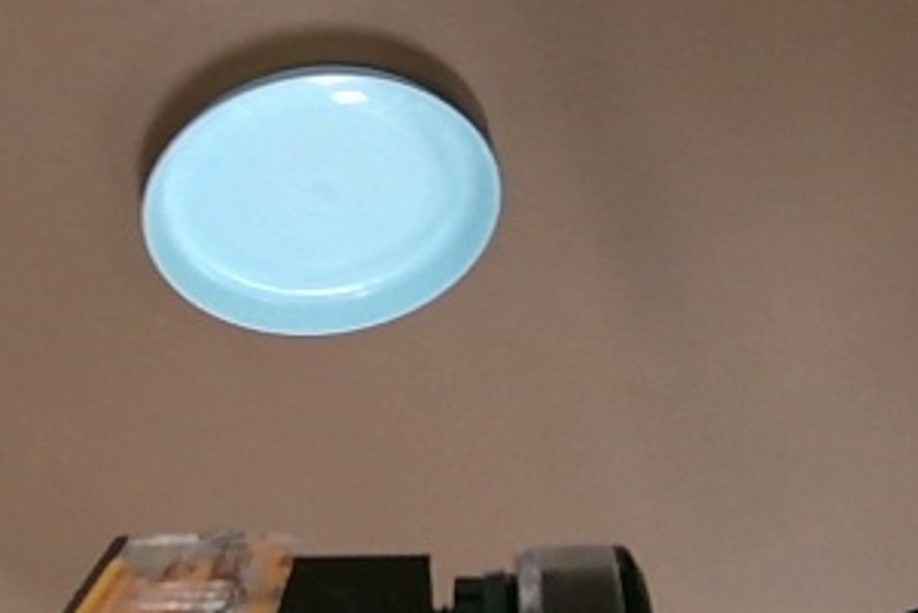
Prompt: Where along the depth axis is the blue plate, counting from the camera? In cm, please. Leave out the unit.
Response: 63.2

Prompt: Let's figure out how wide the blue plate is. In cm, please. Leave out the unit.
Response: 18.8

